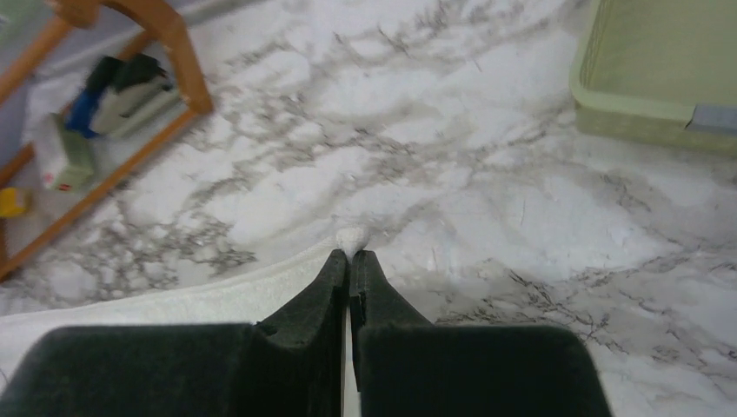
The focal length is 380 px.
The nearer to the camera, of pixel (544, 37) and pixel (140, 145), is pixel (544, 37).
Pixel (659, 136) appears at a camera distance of 25 centimeters.
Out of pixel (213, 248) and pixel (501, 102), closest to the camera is pixel (501, 102).
